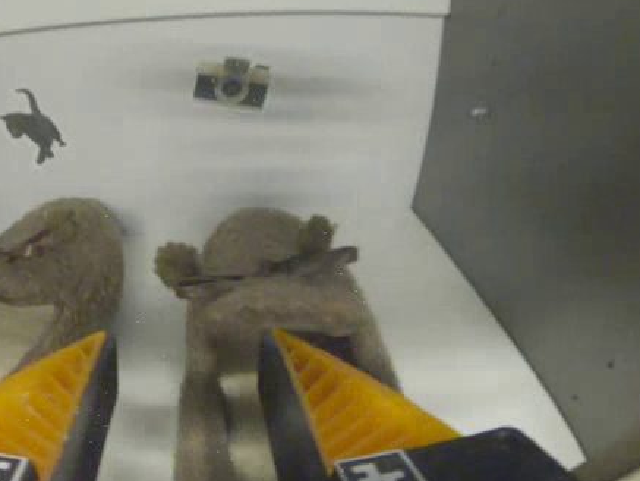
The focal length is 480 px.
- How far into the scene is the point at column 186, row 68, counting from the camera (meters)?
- 0.246 meters
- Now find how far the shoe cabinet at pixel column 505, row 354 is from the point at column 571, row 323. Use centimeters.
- 5.3 centimeters
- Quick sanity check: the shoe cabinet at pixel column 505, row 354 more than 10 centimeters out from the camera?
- yes
